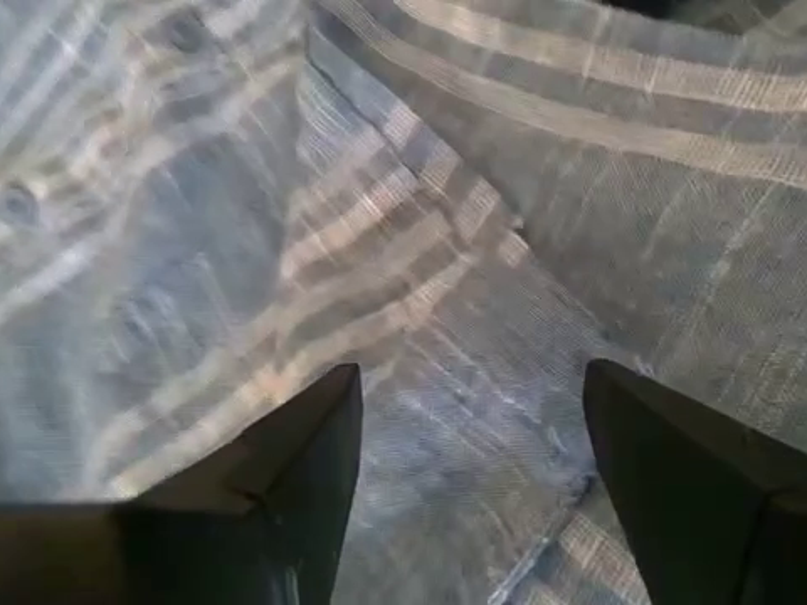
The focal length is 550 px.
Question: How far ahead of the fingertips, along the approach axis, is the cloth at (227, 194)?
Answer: around 8.7 cm

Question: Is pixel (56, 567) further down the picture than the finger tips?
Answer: yes

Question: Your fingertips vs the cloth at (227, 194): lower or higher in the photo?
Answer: lower

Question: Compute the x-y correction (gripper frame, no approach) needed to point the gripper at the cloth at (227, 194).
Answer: left by 7.5 cm, then up by 2.6 cm

